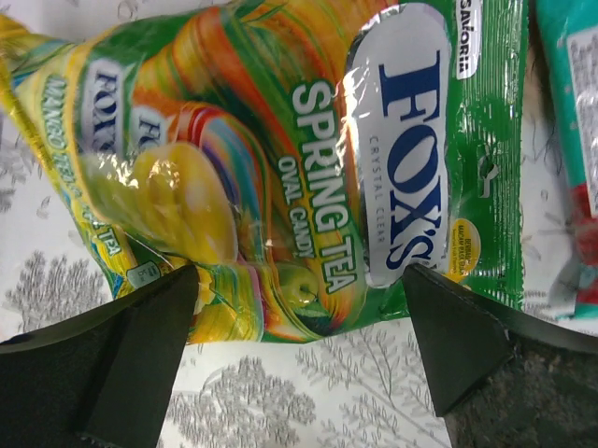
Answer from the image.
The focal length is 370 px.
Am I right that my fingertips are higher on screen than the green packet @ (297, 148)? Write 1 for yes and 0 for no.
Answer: 0
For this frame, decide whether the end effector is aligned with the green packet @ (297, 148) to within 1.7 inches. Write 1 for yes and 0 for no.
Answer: 0
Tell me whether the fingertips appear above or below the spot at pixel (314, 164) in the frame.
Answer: below
